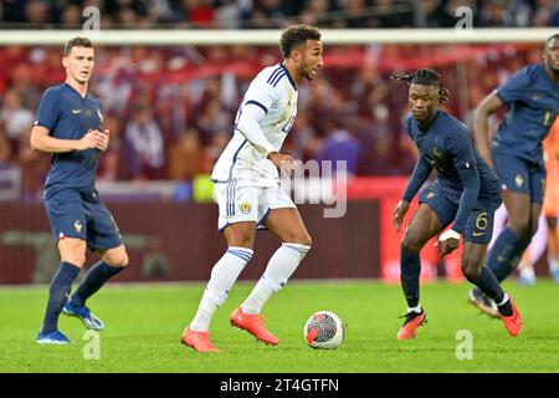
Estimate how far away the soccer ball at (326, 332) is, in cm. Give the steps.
Edge pixels: (303, 330), (344, 330)
True span ≈ 29.6 cm
Span in the image = 344 - 303 = 41 px
Focal length ≈ 2530 px
Depth = focal length * true span / span in the image = 2530 * 29.6 / 41 = 1826.5 cm
